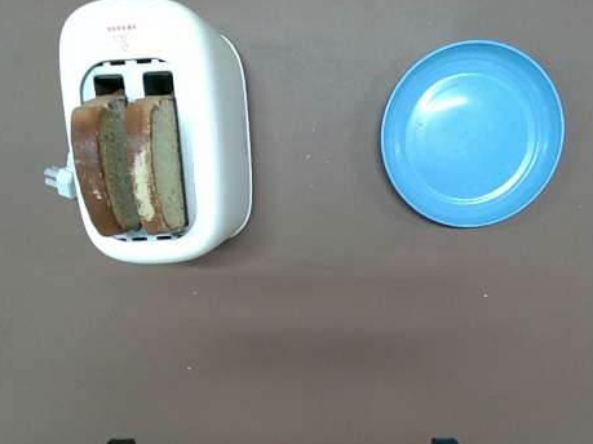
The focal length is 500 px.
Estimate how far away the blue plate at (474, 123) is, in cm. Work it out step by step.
Real size ≈ 19.6 cm
Edge pixels: (405, 200), (539, 67)
Size in the image = √((539 − 405)² + (200 − 67)²) = 189 px
Depth = focal length × real size / size in the image = 500 × 19.6 / 189 = 51.9 cm
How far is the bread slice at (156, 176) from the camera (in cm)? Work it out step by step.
Real size ≈ 9.9 cm
Edge pixels: (147, 97), (163, 232)
Size in the image = √((163 − 147)² + (232 − 97)²) = 136 px
Depth = focal length × real size / size in the image = 500 × 9.9 / 136 = 36.4 cm
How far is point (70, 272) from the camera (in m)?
0.614
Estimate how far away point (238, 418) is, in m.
0.651
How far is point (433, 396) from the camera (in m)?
0.636
